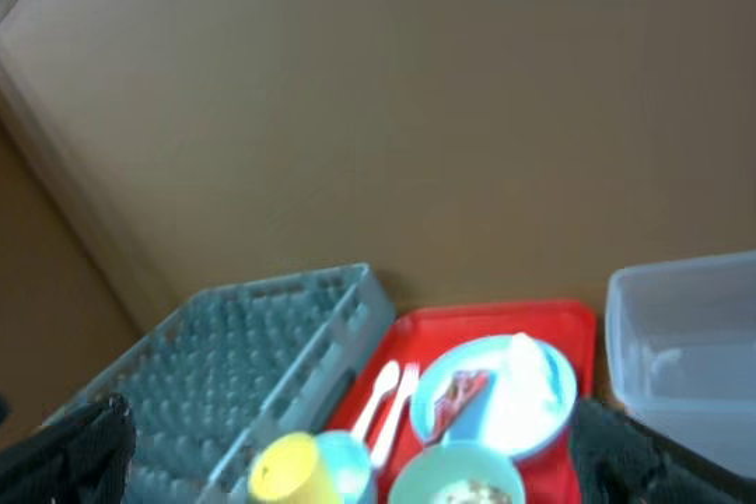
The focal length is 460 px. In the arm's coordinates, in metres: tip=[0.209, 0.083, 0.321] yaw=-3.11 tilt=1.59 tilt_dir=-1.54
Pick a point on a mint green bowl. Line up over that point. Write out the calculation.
Mint green bowl: at (459, 461)
Going straight down, the gripper lands: below the image
Offset right in the image ≈ -0.023 m
Offset up in the image ≈ 0.250 m
Image right, in the arm's axes = (cos(yaw), sin(yaw)) = (cos(-3.11), sin(-3.11)) = (-1.000, -0.032)
Image up, in the arm's axes = (-sin(yaw), cos(yaw)) = (0.032, -1.000)
Move = offset right * image right + offset up * image up = -0.023 * (-1.000, -0.032) + 0.250 * (0.032, -1.000) = (0.031, -0.249) m
New position = tip + move = (0.209, 0.083) + (0.031, -0.249) = (0.240, -0.166) m
Distance to move = sqrt(0.031^2 + (-0.249)^2) = 0.251 m
Lined up before moving (within 0.02 m)? 0.251 >= 0.02, so no
